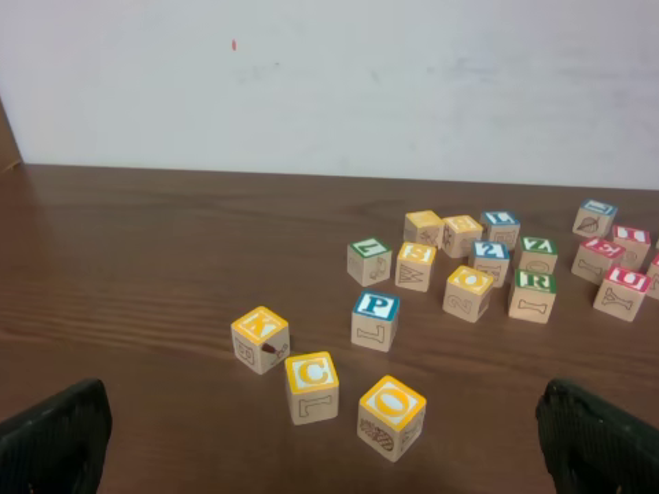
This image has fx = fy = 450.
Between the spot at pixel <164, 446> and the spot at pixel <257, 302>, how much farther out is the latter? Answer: Something like 0.119 meters.
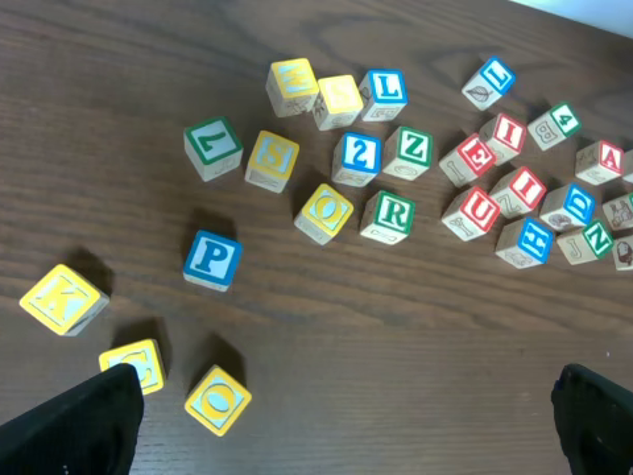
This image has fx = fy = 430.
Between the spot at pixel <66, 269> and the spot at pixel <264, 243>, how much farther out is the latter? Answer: Something like 0.064 meters.
